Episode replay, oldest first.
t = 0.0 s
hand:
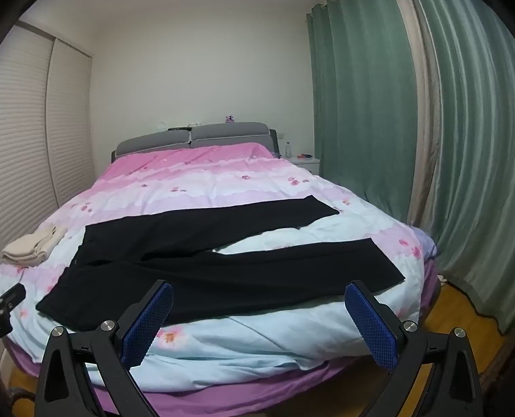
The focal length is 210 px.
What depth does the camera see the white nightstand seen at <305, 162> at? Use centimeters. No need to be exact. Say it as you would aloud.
Two hundred fifty-four centimetres
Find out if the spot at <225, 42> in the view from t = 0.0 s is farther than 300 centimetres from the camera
No
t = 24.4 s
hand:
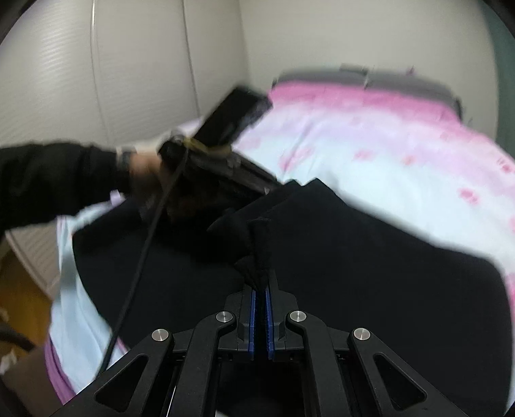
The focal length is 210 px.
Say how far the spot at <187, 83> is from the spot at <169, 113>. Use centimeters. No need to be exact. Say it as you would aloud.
Thirty-six centimetres
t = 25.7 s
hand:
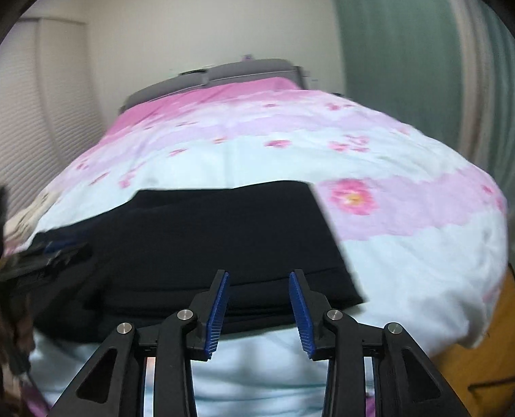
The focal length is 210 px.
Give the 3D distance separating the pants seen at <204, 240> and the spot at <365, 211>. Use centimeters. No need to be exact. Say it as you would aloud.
Twenty-one centimetres
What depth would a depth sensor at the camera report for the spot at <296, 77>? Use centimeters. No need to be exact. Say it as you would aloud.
One hundred seventy centimetres
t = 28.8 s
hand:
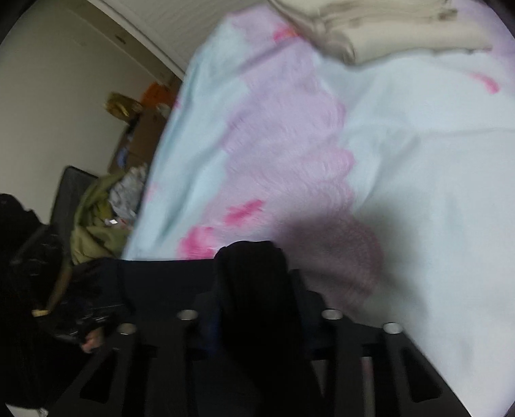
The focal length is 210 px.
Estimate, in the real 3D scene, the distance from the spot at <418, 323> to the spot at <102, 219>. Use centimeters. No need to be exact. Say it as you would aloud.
One hundred thirty-five centimetres
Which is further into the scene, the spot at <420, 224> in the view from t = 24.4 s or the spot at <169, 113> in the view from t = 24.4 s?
The spot at <169, 113> in the view from t = 24.4 s
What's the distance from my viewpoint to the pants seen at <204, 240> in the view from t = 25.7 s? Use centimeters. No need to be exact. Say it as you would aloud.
Twenty-four centimetres
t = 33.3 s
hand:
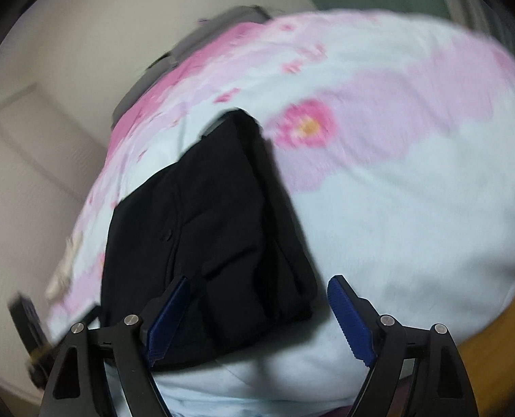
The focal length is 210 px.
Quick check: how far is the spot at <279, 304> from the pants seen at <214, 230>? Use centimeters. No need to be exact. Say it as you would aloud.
Eight centimetres
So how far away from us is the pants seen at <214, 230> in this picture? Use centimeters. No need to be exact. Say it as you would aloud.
Sixteen centimetres
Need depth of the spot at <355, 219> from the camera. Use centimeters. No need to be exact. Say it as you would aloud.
Thirteen centimetres
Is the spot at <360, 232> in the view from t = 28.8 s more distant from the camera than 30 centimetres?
No
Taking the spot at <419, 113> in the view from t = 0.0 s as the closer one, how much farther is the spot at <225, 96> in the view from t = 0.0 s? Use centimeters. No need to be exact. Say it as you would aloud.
One hundred twenty-seven centimetres
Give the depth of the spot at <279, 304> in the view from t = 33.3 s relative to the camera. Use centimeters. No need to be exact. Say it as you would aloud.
Eleven centimetres
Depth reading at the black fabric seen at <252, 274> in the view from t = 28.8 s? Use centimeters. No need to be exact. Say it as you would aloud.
Nine centimetres
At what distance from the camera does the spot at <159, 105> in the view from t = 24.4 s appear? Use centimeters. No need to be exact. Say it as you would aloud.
One hundred forty-one centimetres
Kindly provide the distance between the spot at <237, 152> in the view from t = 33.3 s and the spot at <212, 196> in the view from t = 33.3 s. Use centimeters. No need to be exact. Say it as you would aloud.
Five centimetres
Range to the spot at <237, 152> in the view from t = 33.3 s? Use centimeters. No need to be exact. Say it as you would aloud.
Eighteen centimetres
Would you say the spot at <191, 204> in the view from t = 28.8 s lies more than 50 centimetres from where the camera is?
No
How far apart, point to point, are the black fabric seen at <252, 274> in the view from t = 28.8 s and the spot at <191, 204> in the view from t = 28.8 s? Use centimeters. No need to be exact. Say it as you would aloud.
Thirteen centimetres
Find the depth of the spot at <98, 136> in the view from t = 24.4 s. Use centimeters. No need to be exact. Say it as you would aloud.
One hundred four centimetres
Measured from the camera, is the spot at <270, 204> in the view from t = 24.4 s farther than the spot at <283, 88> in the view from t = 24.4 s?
No
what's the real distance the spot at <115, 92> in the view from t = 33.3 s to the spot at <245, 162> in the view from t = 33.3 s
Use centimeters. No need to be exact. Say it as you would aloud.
Two hundred forty-six centimetres
